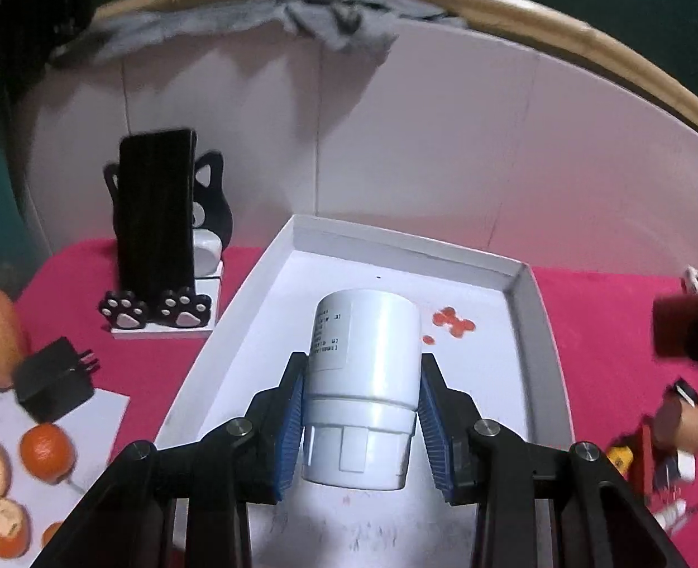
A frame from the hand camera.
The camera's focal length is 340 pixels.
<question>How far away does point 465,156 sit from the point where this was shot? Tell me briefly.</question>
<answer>It's 30 centimetres away.</answer>
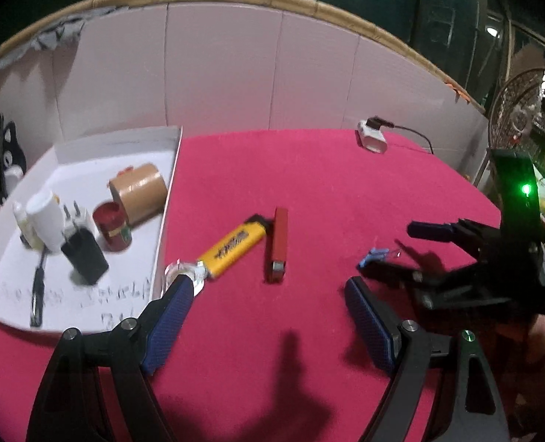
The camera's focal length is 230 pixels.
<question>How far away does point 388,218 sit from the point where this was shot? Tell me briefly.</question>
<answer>It's 27 centimetres away.</answer>
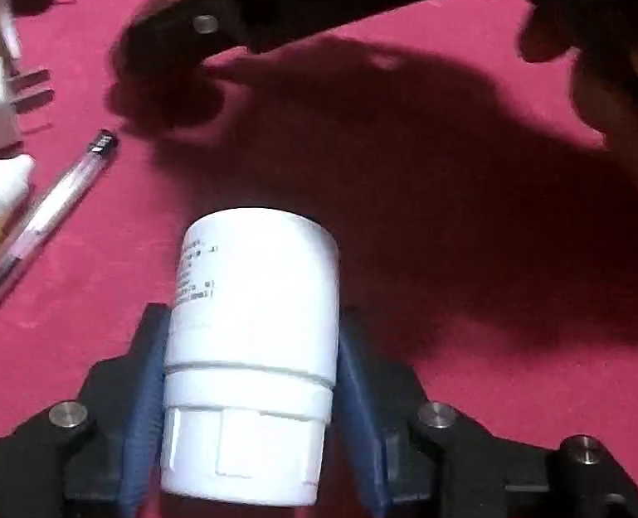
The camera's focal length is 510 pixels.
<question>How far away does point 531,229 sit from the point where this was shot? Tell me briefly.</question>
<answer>It's 15 centimetres away.</answer>
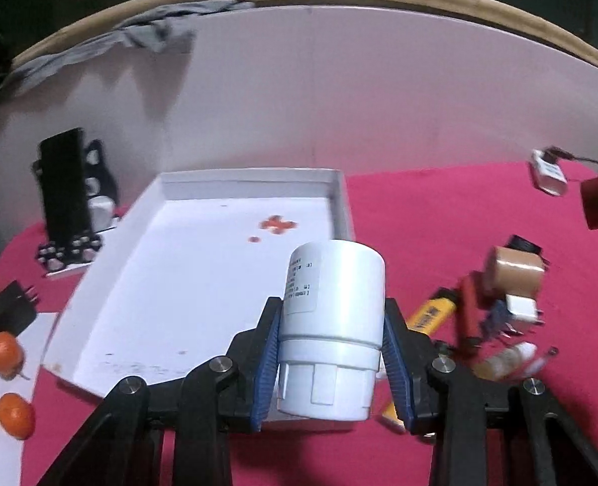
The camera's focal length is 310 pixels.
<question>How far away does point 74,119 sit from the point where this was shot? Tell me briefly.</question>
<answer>It's 32 centimetres away.</answer>
